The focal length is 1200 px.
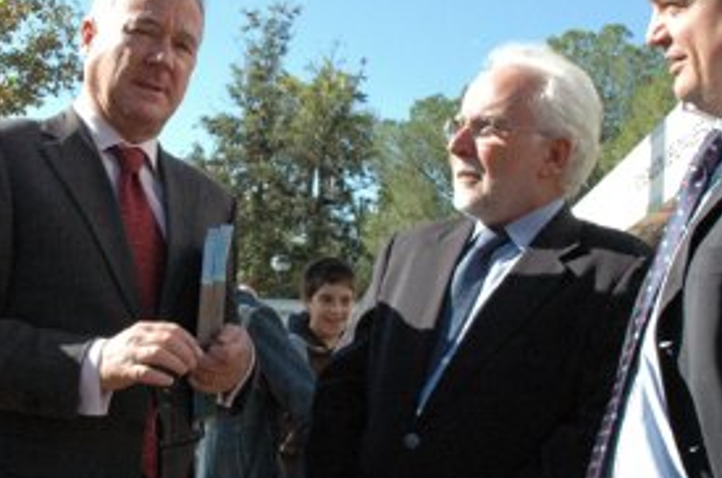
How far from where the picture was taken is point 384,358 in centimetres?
273

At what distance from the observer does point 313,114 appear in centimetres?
5066

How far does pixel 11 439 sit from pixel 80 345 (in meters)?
0.27

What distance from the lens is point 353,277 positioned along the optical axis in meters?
6.44

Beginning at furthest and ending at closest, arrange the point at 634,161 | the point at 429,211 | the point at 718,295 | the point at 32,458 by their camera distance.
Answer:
the point at 429,211 > the point at 634,161 > the point at 32,458 > the point at 718,295

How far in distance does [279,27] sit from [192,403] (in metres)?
51.1

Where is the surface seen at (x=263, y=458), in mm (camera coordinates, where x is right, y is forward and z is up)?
(-364, 4448, -818)

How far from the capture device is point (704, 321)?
179cm

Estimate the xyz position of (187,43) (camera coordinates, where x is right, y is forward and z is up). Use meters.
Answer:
(-0.38, 2.60, 0.42)

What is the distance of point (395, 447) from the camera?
2.60 meters

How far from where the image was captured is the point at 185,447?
2527 millimetres

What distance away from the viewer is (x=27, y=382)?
2.12 m

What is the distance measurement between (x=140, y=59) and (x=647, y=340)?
120 cm

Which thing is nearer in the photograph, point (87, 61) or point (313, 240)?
point (87, 61)

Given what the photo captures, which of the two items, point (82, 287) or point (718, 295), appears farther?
point (82, 287)

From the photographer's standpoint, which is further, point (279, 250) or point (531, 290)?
point (279, 250)

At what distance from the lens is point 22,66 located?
24.8 metres

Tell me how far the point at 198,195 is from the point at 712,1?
46.2 inches

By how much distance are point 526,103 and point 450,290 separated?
444mm

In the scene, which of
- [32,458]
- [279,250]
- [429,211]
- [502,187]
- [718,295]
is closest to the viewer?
[718,295]

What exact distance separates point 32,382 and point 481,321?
968mm

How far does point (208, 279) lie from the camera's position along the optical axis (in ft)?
7.80

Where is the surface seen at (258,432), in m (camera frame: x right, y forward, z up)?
(-0.38, 4.46, -0.72)
